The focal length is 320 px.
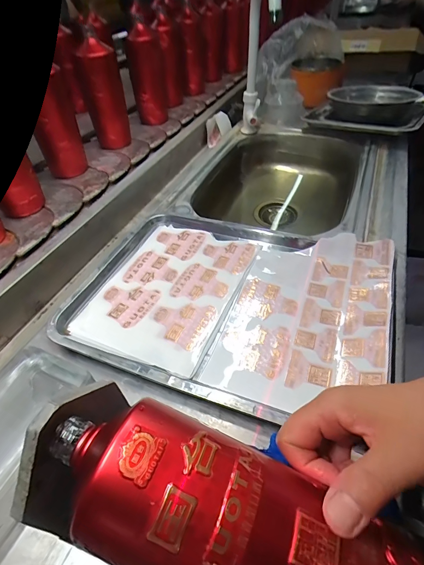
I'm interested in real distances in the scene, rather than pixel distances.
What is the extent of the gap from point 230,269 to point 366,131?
523 mm

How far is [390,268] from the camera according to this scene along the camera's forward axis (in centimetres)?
42.1

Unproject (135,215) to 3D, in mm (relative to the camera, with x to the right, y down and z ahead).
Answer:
(-152, -135, 646)

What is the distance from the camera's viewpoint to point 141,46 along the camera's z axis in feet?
2.36

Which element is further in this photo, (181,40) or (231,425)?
(181,40)

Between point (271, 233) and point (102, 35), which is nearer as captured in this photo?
point (271, 233)

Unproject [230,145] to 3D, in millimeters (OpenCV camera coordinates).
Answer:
(43, -325, 770)

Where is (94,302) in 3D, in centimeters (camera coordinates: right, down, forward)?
(-15.8, 2.7, 43.4)

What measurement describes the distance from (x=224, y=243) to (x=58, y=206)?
307 mm

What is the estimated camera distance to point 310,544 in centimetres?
15.5

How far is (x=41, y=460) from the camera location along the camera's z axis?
198mm

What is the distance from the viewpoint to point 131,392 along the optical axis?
1.124ft

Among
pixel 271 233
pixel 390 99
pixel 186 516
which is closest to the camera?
pixel 186 516

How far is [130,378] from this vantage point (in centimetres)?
35.2

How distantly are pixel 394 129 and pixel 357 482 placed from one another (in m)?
0.73

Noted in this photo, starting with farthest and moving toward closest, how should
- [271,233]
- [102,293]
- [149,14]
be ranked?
[149,14] → [271,233] → [102,293]

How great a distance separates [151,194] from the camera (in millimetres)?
688

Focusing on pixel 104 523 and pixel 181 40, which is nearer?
pixel 104 523

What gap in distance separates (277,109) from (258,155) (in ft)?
0.39

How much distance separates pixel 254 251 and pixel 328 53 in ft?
2.54

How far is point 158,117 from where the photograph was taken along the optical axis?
798 mm

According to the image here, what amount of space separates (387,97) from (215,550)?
99.1 cm

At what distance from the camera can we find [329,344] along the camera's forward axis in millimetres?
364
